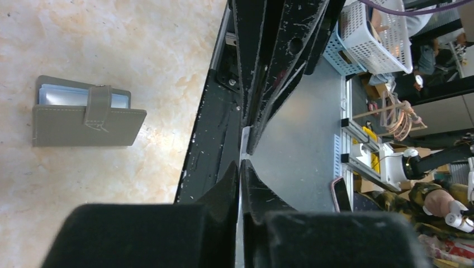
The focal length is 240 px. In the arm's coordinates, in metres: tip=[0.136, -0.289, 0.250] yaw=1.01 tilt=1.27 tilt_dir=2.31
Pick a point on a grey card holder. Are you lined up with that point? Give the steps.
Grey card holder: at (94, 125)
Spot straight below the gripper: (125, 188)
Offset right in the image ≈ -0.056 m
Offset up in the image ≈ 0.064 m
Image right, in the arm's axes = (cos(yaw), sin(yaw)) = (cos(1.01), sin(1.01)) = (0.532, 0.847)
Image up, in the arm's axes = (-sin(yaw), cos(yaw)) = (-0.847, 0.532)
Move = offset right × image right + offset up × image up = -0.056 × (0.532, 0.847) + 0.064 × (-0.847, 0.532) = (-0.084, -0.013) m
Target = tip + move = (0.136, -0.289) + (-0.084, -0.013) = (0.052, -0.302) m
Length of the move = √((-0.084)² + (-0.013)²) = 0.085 m
Lined up (within 0.02 m)? 0.085 ≥ 0.02, so no
